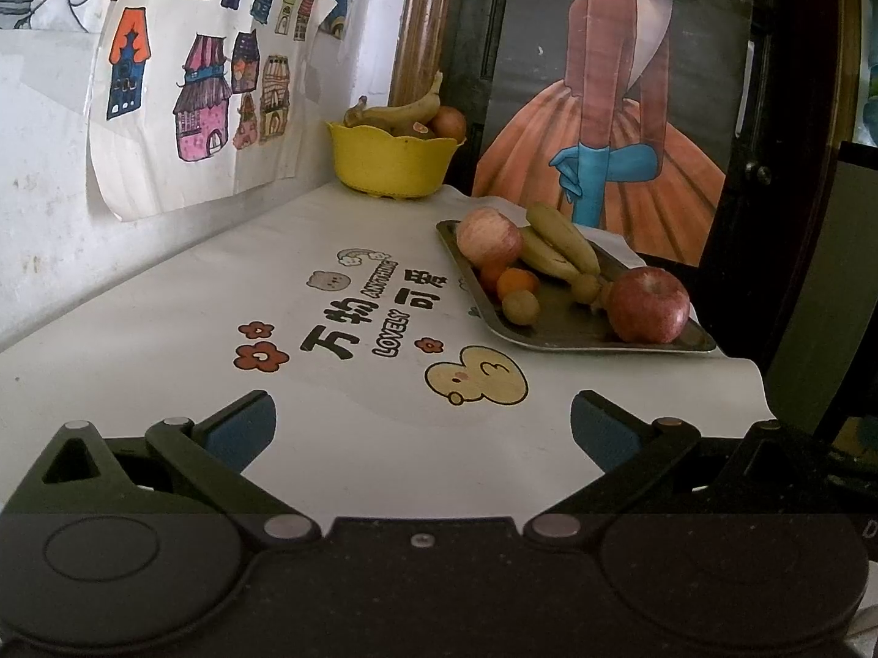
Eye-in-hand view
Between the metal tray and the yellow bowl, the nearer to the camera turns out to be the metal tray.
The depth of the banana at pixel column 392, row 118 is 66.1 cm.
Looking through the camera, the apple at pixel column 647, row 306 is about 30.0 cm away.
The longest visible dimension of the yellow bowl is 17.1 cm.
